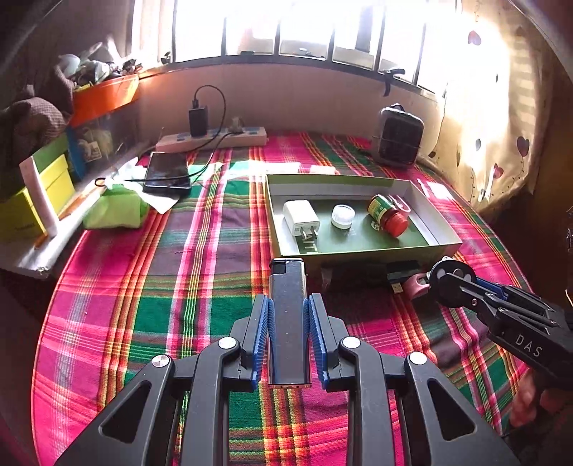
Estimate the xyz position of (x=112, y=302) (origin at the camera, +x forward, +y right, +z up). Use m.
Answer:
(0.168, -0.176, -0.060)

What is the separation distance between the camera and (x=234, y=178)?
0.333m

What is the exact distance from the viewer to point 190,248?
22.8cm

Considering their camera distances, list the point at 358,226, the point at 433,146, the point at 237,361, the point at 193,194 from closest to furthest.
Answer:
the point at 237,361
the point at 358,226
the point at 193,194
the point at 433,146

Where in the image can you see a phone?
(166, 174)

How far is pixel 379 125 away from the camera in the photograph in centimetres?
40.2

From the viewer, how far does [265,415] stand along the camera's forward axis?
123mm

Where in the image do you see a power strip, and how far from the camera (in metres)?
(211, 140), 0.419 metres

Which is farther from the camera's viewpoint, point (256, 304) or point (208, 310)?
point (208, 310)

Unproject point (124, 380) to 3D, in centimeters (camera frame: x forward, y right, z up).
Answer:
(11.9, -13.4, -11.3)

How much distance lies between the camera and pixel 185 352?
0.150 metres

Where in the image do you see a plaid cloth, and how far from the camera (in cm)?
(150,280), 19.4 cm

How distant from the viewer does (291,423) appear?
11.9 centimetres

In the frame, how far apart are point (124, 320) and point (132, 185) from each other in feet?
0.544

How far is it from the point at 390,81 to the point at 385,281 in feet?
1.958

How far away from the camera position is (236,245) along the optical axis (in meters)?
0.237

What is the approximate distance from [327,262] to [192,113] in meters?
0.433

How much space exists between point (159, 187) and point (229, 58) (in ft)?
1.373

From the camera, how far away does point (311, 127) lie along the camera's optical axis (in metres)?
0.555

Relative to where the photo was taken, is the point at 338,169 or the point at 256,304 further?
the point at 338,169
